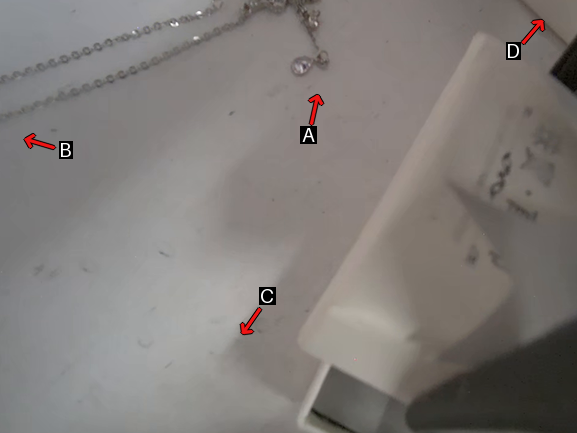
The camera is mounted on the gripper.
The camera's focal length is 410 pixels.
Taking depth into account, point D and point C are 14.4 cm apart.
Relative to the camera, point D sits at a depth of 14.2 cm.
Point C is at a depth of 11.9 cm.
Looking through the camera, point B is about 13.9 cm away.
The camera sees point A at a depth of 13.8 cm.
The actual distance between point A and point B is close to 8.7 cm.
